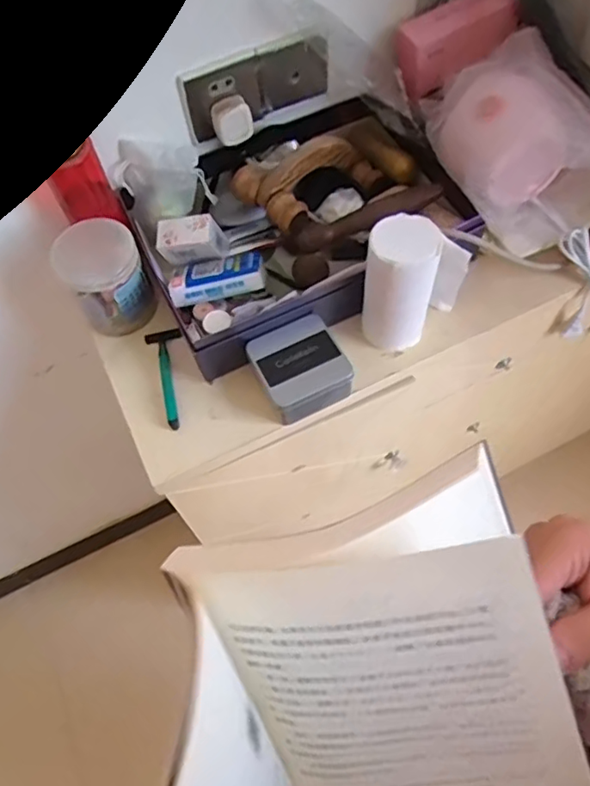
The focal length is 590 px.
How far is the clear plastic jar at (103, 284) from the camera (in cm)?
65.4
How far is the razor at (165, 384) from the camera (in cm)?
63.3
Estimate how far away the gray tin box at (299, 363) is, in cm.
60.1
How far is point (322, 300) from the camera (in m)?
0.628
